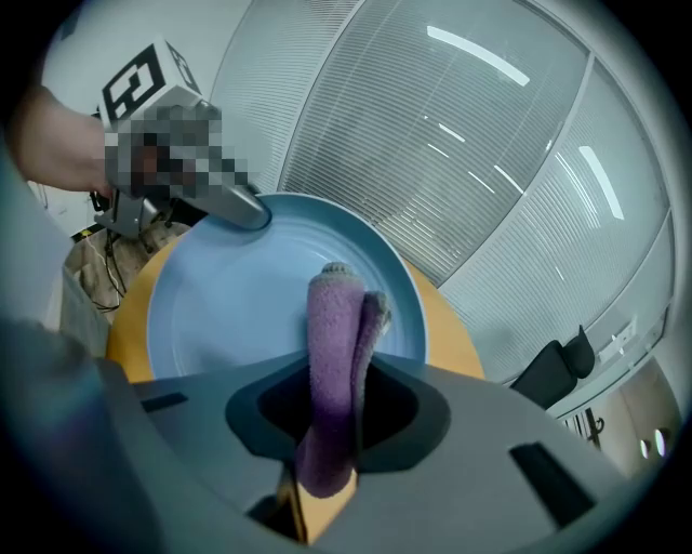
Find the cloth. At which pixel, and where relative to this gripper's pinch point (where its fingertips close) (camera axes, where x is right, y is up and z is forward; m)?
(333, 368), offset (0.002, 0.007, -0.035)

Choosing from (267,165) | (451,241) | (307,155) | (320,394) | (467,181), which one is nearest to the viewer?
(320,394)

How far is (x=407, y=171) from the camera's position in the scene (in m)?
0.605

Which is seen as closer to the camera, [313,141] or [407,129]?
[407,129]

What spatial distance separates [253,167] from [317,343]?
1236 mm

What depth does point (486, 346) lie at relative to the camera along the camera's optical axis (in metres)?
0.784

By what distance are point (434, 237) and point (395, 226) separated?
7.44 inches

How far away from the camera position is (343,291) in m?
0.083

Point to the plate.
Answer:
[238,315]

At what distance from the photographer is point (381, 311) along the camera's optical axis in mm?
75

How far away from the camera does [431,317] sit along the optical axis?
0.492 meters

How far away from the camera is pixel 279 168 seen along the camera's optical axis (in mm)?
822

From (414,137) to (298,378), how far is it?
32.18 inches

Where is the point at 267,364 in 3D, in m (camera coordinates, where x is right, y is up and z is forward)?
(-0.039, -0.048, 0.074)

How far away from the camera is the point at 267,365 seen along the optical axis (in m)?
0.072

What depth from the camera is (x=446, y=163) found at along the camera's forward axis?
522 mm

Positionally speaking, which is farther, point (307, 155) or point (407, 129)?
point (307, 155)

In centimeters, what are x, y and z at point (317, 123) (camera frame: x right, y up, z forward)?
(-12.9, 74.0, 63.8)

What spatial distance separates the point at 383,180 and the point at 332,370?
2.542 feet
